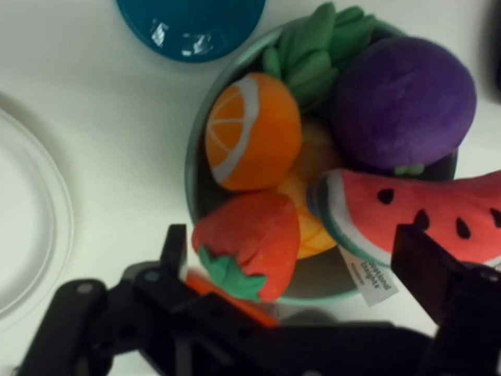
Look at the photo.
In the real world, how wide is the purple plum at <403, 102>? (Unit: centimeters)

6.5 centimeters

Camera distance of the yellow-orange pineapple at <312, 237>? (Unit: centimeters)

20.8 centimeters

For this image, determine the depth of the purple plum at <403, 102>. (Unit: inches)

6.9 inches

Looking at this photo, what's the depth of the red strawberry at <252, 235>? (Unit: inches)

6.6 inches

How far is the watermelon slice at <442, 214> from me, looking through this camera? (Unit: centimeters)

16.8 centimeters

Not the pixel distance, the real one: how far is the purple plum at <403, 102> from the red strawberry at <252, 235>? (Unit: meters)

0.092 meters

